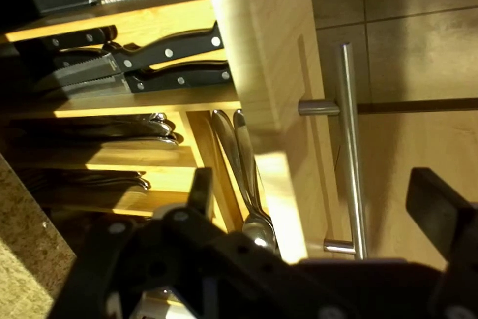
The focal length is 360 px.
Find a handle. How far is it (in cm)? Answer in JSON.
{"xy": [181, 45], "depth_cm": 26.7}
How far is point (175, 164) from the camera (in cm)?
31.9
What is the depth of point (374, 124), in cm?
94.0
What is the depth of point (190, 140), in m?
0.300
